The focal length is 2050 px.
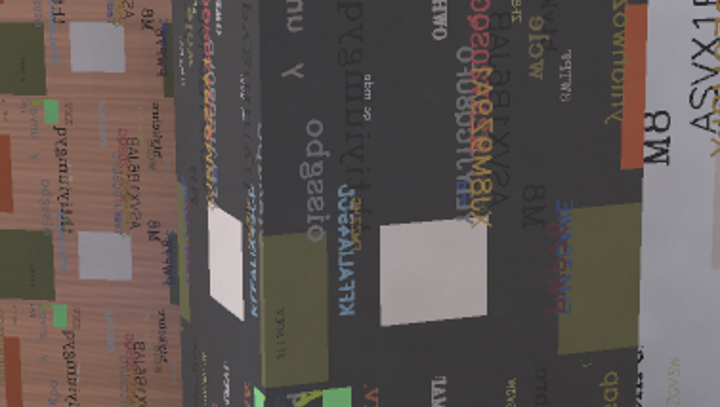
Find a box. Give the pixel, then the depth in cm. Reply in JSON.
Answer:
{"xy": [409, 255], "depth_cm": 43.2}

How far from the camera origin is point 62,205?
1.704 feet

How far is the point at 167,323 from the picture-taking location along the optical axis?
20.52 inches

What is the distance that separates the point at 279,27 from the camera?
1.353 ft

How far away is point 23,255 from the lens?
0.524m

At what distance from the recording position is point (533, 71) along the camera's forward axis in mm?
434

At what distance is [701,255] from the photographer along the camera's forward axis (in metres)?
0.621

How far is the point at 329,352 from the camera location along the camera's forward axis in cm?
43.0
